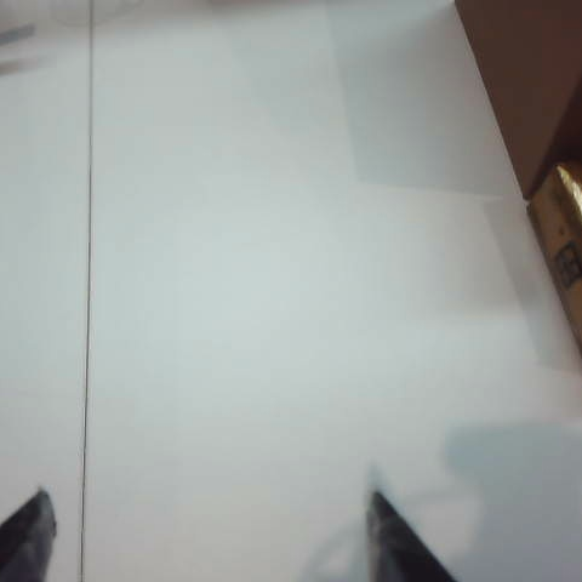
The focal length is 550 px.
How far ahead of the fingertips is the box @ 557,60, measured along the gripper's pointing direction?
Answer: 31.5 centimetres or so.
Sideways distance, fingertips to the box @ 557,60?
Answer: I'd say 19.3 centimetres to the right.
